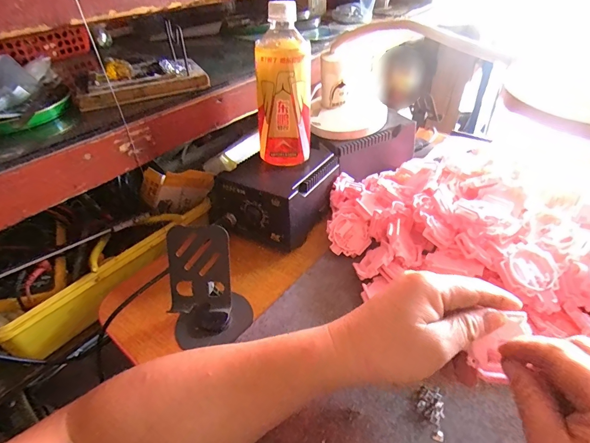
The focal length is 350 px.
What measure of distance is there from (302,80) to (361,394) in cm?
33.5

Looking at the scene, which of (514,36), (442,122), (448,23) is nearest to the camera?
(448,23)

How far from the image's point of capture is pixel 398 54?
71.8cm

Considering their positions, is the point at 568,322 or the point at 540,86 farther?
the point at 540,86

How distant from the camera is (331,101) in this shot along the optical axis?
1.854 feet

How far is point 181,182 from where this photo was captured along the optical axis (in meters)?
0.49

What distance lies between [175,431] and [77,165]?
0.26 metres

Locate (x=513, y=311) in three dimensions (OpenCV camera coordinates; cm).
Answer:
(16.0, 6.6, 25.9)

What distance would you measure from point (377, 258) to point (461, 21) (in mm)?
815

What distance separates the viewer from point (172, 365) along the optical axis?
0.27m

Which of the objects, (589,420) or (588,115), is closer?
(589,420)

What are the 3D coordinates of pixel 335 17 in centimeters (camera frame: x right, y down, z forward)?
(8.5, -43.1, 74.4)

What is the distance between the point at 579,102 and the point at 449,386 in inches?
86.40

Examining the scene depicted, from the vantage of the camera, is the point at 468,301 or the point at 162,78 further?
the point at 162,78

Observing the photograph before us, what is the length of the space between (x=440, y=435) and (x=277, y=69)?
0.39 metres

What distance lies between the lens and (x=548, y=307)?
32.8 cm

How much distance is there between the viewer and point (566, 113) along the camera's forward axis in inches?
73.23

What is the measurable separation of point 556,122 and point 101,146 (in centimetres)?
206.8

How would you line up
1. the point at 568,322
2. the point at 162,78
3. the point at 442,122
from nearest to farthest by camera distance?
the point at 568,322
the point at 162,78
the point at 442,122

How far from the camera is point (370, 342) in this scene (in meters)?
0.24

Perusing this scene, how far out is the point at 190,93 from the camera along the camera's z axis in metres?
0.43

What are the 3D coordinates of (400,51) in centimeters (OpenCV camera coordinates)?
(21.5, -34.6, 71.7)

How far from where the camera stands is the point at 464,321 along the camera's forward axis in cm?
24.7
